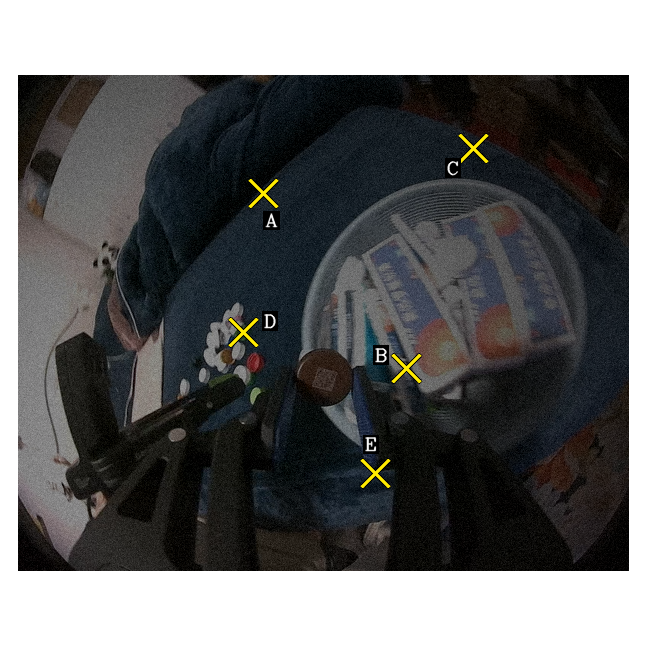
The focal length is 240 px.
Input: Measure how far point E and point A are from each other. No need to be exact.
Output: 62 cm
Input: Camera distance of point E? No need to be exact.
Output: 20 cm
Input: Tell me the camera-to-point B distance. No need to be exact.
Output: 14 cm
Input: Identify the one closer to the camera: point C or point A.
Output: point C
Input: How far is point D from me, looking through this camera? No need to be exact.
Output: 38 cm
